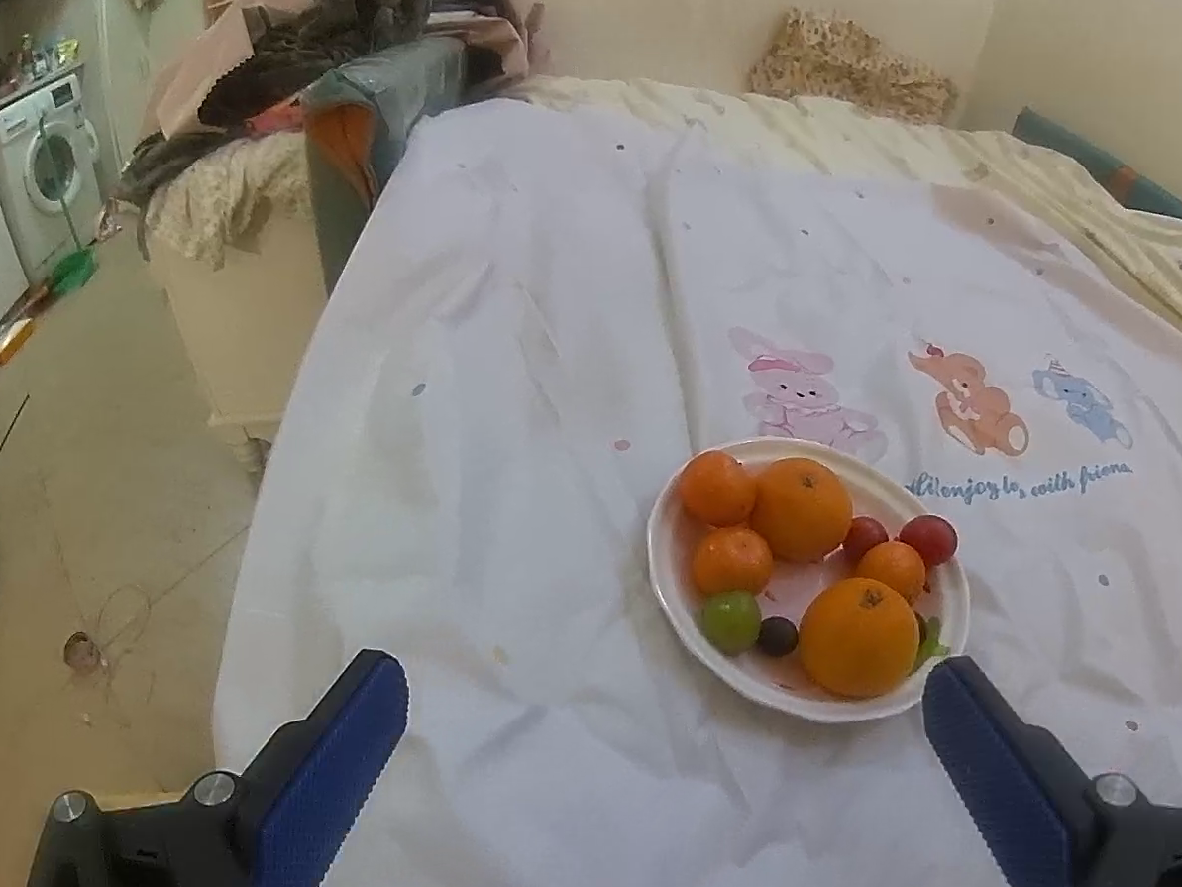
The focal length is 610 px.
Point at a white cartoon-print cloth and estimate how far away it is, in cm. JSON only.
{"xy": [596, 860], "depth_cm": 21.4}
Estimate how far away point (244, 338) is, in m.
0.724
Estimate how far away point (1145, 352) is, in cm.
62.8
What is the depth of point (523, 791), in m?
0.228
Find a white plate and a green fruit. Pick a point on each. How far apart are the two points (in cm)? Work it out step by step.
White plate: pixel (778, 681), depth ≈ 29.9 cm
Green fruit: pixel (728, 618), depth ≈ 29.8 cm
Difference in the image plane ≈ 4.3 cm
Depth difference = 29.9 − 29.8 = 0.1 cm
Straight-line distance = √(difference in the image plane² + depth difference²) = √(4.3² + 0.1²) = 4.3 cm
